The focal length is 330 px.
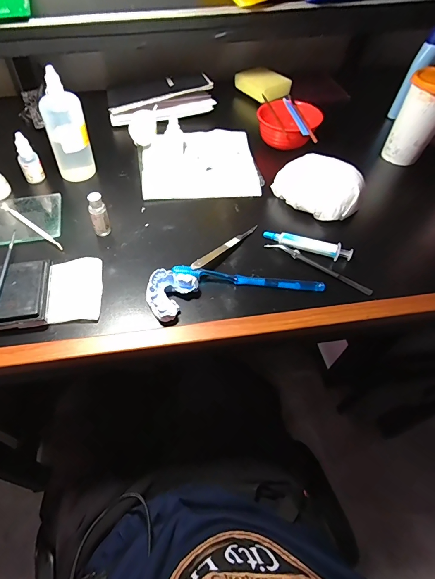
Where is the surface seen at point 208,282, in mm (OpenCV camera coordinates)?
(-16, -9, 421)

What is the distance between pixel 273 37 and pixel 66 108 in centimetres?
39.4

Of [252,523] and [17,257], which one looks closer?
[252,523]

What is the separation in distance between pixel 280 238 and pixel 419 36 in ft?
1.608

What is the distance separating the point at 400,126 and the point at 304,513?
0.613 metres

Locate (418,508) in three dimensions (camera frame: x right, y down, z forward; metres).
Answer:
(0.573, 0.640, 1.015)

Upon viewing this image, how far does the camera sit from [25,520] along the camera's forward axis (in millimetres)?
825

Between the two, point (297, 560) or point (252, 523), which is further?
point (252, 523)

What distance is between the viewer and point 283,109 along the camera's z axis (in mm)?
627

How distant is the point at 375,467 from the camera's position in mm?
1086

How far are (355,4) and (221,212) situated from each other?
1.359ft

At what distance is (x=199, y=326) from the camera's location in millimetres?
377

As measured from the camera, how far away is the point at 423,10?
0.607 metres

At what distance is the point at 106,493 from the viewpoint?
17.53 inches

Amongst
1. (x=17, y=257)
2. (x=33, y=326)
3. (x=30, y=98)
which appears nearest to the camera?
(x=33, y=326)

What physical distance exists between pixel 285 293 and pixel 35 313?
0.302 metres

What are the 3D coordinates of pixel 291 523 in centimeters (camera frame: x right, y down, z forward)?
(9.0, 30.2, 42.6)

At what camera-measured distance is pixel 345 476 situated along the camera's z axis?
3.558 feet

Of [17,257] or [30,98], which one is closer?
[17,257]

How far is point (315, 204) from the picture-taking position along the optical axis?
19.46 inches

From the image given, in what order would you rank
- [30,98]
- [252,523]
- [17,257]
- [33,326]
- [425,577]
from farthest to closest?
[425,577] → [30,98] → [17,257] → [252,523] → [33,326]

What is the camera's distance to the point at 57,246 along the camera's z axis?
0.433 metres
